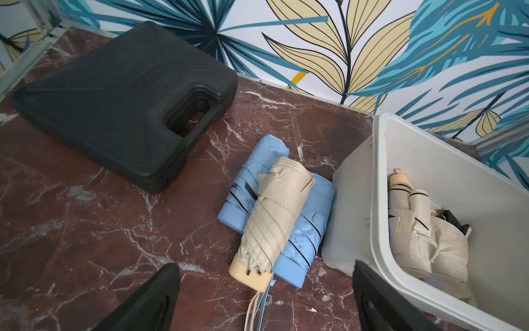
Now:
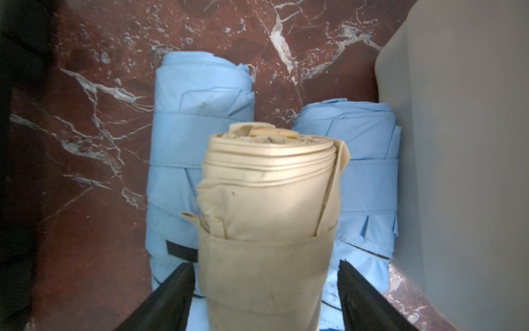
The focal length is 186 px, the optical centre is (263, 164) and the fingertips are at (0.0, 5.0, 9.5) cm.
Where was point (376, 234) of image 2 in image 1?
[317, 220]
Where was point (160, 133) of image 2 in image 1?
[257, 152]
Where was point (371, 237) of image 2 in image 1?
[315, 220]
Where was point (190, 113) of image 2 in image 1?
[271, 152]
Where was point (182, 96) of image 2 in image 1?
[269, 146]
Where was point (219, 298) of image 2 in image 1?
[268, 195]
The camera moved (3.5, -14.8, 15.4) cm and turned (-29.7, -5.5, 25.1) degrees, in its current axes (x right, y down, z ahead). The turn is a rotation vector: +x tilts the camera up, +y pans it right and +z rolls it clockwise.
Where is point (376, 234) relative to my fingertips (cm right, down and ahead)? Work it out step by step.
In image 1: (317, 220)
Lens distortion: small
Corrected for the turn = (317, 220) rotated by (29.7, 5.5, -25.1) degrees = (336, 90)
Disparity in y = 90 - 234 = -144 px
Pixels from centre = 90 - 164 = -74 px
Depth = (focal length · move down - pixels from centre · move ahead) / disparity = (186 · (-14.8) - (-74) · 15.4) / (-144) = (-2752.8 - (-1139.6)) / (-144) = -1613.2 / (-144) = 11.2 cm
Right of the camera ≈ 6.8 cm
Down from the camera ≈ 4.0 cm
Offset = (right, down, depth) - fingertips = (6.8, 4.0, 11.2) - (0.0, 5.0, 9.5) = (6.8, -1.0, 1.7) cm
Between the fingers? no
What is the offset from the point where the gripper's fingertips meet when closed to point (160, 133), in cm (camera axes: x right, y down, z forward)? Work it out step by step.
In image 1: (257, 152)
Lens distortion: small
Corrected for the turn = (257, 152) rotated by (29.7, 5.5, -25.1) degrees = (246, 46)
Disparity in y = 46 - 133 = -87 px
Pixels from centre = 46 - 164 = -118 px
Depth = (focal length · move down - pixels from centre · move ahead) / disparity = (186 · (-14.8) - (-118) · 15.4) / (-87) = (-2752.8 - (-1817.2)) / (-87) = -935.6 / (-87) = 10.8 cm
Right of the camera = (x - centre x) · depth / focal length = (160 - 263) · 10.8 / 186 = -6.0 cm
Down from the camera = (y - centre y) · depth / focal length = (133 - 164) · 10.8 / 186 = -1.8 cm
Offset = (right, down, depth) - fingertips = (-6.0, -1.8, 10.8) - (0.0, 5.0, 9.5) = (-6.0, -6.8, 1.3) cm
Between the fingers? no
